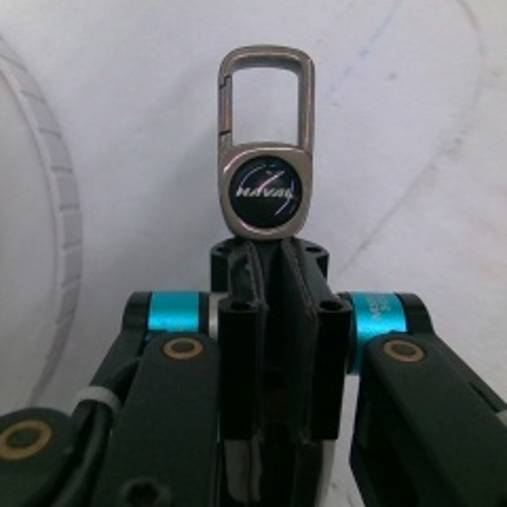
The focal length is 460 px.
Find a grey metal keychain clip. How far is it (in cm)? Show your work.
Location: (265, 167)
Opposite edges: (266, 47), (266, 239)
Size in the image = 239 - 47 = 192 px
Actual size ≈ 3.6 cm
Distance = focal length · actual size / size in the image = 460 · 3.6 / 192 = 8.6 cm
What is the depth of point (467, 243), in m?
0.137
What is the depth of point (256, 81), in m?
0.129
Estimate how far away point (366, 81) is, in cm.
13.0
